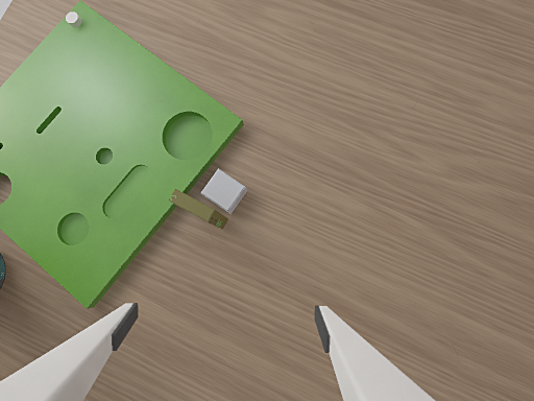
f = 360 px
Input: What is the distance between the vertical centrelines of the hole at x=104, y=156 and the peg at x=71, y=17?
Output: 13.8cm
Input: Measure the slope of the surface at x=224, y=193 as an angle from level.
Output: 0°
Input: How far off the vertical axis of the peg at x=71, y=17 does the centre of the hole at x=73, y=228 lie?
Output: 19.7cm
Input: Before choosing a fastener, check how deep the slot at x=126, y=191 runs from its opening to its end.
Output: 0.4cm
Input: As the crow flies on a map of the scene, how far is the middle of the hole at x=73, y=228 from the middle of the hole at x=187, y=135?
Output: 12.6cm
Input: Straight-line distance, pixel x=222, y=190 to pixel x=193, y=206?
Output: 4.8cm
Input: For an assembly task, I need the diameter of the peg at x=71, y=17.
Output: 1.2cm
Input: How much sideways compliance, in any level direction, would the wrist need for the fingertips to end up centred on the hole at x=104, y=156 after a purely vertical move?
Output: 17.5cm
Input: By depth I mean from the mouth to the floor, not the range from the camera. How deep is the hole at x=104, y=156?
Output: 0.7cm
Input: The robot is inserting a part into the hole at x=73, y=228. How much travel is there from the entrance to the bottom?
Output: 0.5cm
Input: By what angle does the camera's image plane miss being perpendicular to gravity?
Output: 10°
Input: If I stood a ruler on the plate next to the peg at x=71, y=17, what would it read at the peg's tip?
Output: 0.7cm
